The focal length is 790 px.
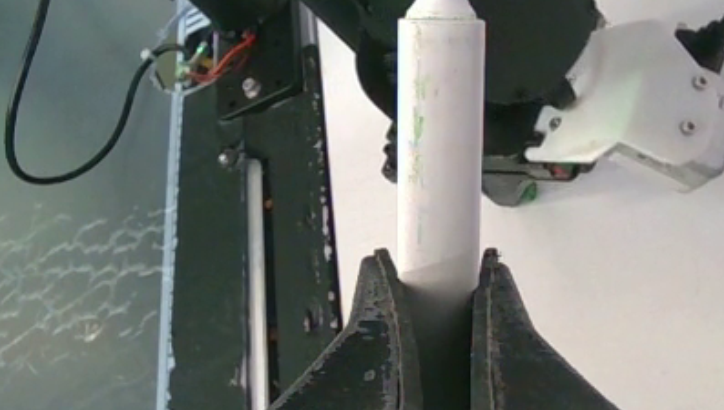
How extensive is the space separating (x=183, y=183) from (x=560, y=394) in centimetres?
52.1

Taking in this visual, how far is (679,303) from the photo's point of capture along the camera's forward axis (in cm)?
36.0

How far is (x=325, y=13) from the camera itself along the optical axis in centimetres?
27.7

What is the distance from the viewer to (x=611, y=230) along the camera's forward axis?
0.395m

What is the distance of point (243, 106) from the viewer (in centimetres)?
58.2

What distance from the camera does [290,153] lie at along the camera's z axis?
544 mm

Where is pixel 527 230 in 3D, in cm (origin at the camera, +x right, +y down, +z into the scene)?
(9.1, 1.4, 42.1)

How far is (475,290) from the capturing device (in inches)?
4.80

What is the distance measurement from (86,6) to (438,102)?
0.735 meters

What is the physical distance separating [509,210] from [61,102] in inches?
17.82

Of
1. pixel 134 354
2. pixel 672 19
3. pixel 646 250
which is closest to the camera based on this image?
pixel 646 250

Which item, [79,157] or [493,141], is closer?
[493,141]

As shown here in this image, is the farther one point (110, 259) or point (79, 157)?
point (79, 157)

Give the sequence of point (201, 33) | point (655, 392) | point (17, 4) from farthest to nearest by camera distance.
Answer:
point (17, 4)
point (201, 33)
point (655, 392)

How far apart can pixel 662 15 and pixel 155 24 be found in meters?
0.439

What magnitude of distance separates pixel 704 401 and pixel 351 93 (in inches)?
12.13

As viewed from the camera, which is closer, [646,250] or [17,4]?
[646,250]

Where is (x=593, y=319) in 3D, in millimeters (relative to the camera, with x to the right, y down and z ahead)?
(115, 57, 380)

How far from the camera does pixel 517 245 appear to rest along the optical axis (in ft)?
1.379

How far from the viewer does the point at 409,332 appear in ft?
0.352

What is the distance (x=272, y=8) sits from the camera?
0.607 metres

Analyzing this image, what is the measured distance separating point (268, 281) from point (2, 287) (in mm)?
252

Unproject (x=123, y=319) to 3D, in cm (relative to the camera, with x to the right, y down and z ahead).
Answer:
(-15.7, 7.6, 54.9)
